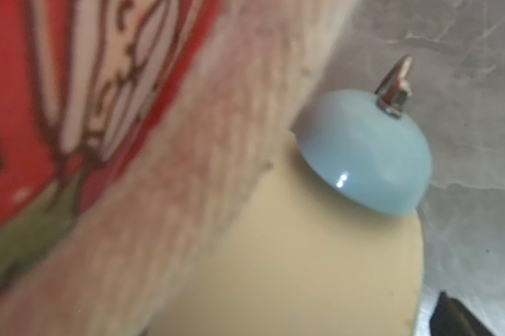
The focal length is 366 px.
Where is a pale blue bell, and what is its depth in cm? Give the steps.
Location: (366, 159)
Edge pixels: (303, 159), (422, 133)
Size in the image = sqrt((422 - 303)^2 + (159 - 133)^2) = 122 px
True size ≈ 2.7 cm
Depth = focal length * true size / size in the image = 366 * 2.7 / 122 = 8.1 cm
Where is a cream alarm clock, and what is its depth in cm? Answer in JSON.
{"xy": [287, 300], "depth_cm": 7.2}
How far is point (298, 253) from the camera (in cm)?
7.6
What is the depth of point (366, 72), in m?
0.154
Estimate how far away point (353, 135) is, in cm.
8.0
